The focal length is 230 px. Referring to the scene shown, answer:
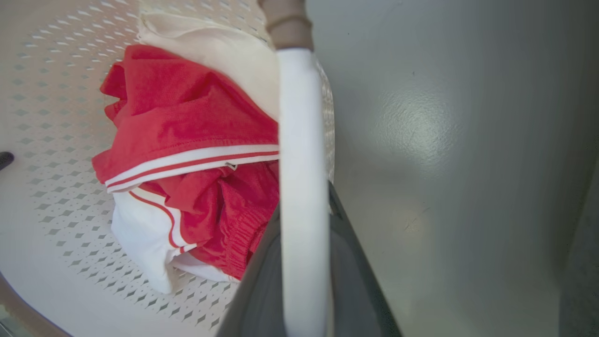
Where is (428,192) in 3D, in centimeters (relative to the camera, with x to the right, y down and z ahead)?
(10.0, 2.0, 17.6)

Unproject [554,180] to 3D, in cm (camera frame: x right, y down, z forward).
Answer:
(17.7, 0.9, 15.0)

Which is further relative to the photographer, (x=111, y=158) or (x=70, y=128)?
(x=70, y=128)

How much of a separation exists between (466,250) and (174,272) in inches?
8.95

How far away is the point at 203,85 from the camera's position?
14.0 centimetres

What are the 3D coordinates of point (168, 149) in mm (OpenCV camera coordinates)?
(-77, -11, 133)

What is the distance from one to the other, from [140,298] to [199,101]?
157 millimetres

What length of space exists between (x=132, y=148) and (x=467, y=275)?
0.260m

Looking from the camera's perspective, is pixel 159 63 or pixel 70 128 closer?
pixel 159 63

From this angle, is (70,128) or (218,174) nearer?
(218,174)

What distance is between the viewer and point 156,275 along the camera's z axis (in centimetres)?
16.5

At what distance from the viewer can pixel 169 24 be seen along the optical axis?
13.7cm

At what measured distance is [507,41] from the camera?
0.144 m

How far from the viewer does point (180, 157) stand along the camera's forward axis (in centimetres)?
13.4

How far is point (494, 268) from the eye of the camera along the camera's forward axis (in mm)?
175

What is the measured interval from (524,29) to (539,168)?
9.3cm

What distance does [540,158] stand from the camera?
5.91 inches

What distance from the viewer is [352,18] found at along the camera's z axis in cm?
17.4

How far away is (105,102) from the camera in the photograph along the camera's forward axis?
21.0 centimetres

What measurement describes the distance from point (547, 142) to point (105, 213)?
372 millimetres

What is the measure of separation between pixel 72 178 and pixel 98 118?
0.061m
